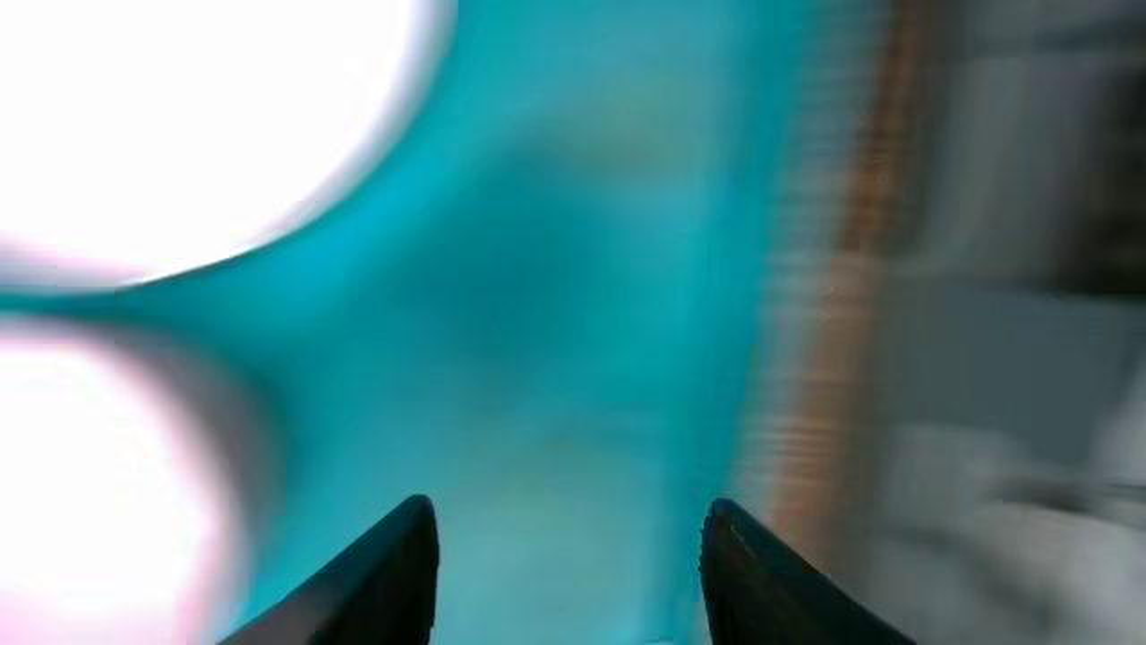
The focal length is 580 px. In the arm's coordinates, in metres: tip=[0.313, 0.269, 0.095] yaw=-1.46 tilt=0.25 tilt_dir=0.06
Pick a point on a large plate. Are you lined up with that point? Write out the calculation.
Large plate: at (179, 108)
Where the gripper would land: (566, 375)
Offset right in the picture ≈ -0.116 m
Offset up in the picture ≈ 0.082 m
Picture right, in the arm's axes = (cos(yaw), sin(yaw)) = (cos(-1.46), sin(-1.46)) = (0.111, -0.994)
Picture up, in the arm's axes = (-sin(yaw), cos(yaw)) = (0.994, 0.111)
Move = offset right × picture right + offset up × picture up = -0.116 × (0.111, -0.994) + 0.082 × (0.994, 0.111) = (0.069, 0.124) m
Goal = tip + move = (0.313, 0.269) + (0.069, 0.124) = (0.382, 0.393) m
Distance to move = √(0.069² + 0.124²) = 0.142 m
Lined up (within 0.02 m)? 0.142 ≥ 0.02, so no
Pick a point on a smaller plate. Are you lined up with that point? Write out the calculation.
Smaller plate: at (90, 484)
Where the gripper would land: (566, 375)
Offset right in the picture ≈ -0.155 m
Offset up in the picture ≈ -0.035 m
Picture right, in the arm's axes = (cos(yaw), sin(yaw)) = (cos(-1.46), sin(-1.46)) = (0.111, -0.994)
Picture up, in the arm's axes = (-sin(yaw), cos(yaw)) = (0.994, 0.111)
Move = offset right × picture right + offset up × picture up = -0.155 × (0.111, -0.994) + (-0.035) × (0.994, 0.111) = (-0.052, 0.150) m
Goal = tip + move = (0.313, 0.269) + (-0.052, 0.150) = (0.261, 0.419) m
Distance to move = √((-0.052)² + 0.150²) = 0.159 m
Lined up (within 0.02 m)? 0.159 ≥ 0.02, so no
